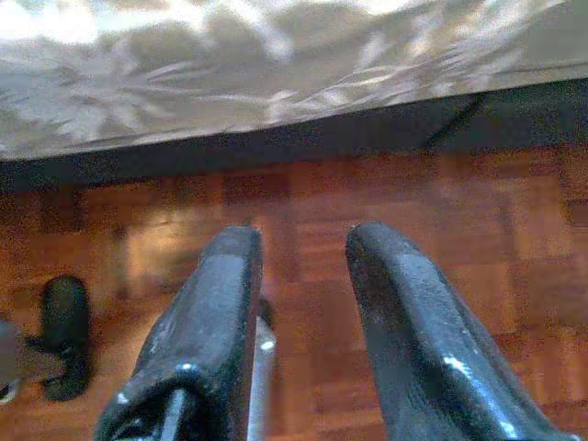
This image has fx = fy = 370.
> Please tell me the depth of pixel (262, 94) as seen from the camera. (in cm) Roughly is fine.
About 40 cm.
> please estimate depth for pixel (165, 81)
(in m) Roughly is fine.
The depth is 0.36 m.
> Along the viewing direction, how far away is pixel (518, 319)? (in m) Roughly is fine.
0.73 m, roughly.
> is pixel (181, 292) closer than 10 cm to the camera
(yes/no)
Yes
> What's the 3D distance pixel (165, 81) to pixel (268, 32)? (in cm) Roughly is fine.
approx 11 cm
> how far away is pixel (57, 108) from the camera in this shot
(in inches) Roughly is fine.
That's 15 in.
